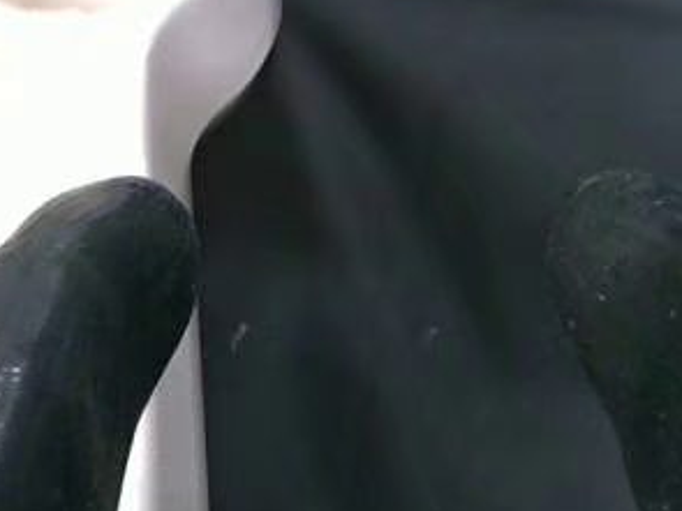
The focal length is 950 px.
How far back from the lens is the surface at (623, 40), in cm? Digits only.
20

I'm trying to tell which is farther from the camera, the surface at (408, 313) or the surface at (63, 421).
surface at (408, 313)

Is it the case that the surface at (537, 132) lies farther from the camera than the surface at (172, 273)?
Yes

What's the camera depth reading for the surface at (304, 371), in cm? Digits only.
16

